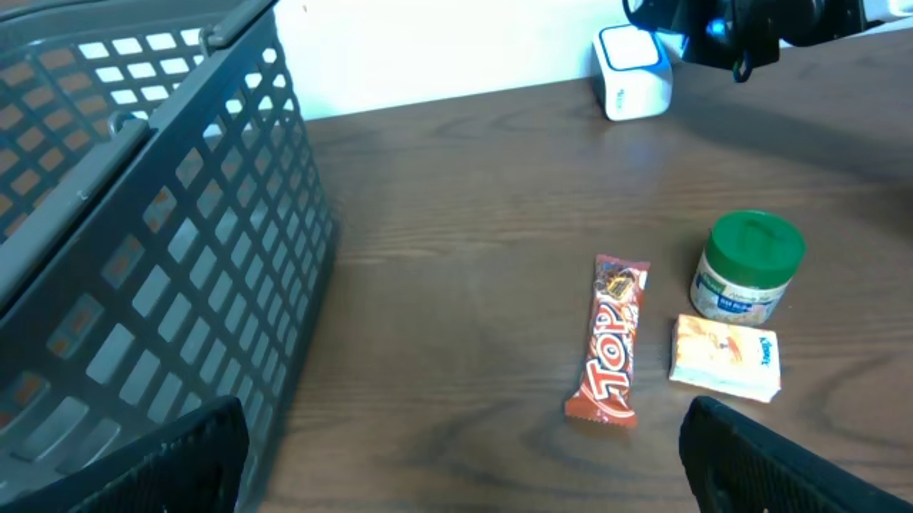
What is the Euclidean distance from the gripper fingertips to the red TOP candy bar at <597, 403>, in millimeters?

301 mm

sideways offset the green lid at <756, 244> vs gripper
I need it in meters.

0.233 m to the right

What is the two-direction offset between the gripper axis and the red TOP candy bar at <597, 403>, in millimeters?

108 mm to the right / 192 mm down

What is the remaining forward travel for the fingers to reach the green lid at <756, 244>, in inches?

10.2 in

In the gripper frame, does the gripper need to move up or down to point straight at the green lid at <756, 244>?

down

